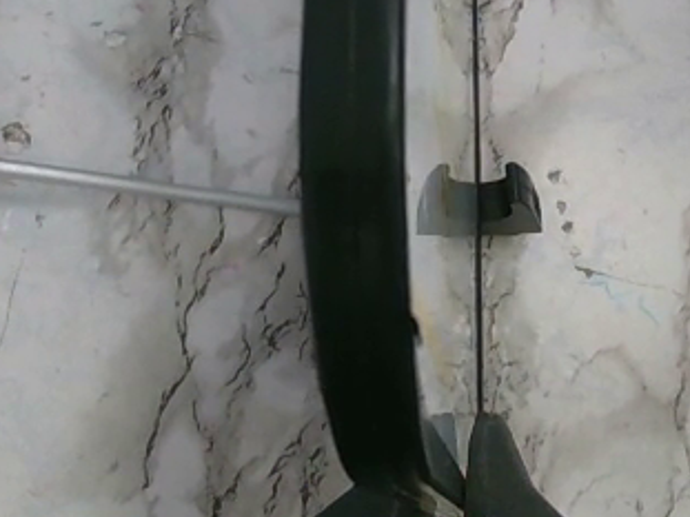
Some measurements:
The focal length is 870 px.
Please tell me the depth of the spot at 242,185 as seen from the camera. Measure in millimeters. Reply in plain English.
In this image, the depth of the spot at 242,185 is roughly 269 millimeters.
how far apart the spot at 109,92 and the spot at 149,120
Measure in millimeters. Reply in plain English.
A straight line from the spot at 109,92 to the spot at 149,120 would be 13 millimeters long.
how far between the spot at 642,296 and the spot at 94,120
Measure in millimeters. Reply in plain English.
The estimated distance from the spot at 94,120 to the spot at 642,296 is 183 millimeters.
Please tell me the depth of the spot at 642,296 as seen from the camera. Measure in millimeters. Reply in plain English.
The distance between the lens and the spot at 642,296 is 293 millimeters.
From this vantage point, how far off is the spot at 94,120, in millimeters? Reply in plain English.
The distance from the camera to the spot at 94,120 is 264 millimeters.
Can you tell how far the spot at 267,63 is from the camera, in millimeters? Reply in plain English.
The spot at 267,63 sits 283 millimeters from the camera.
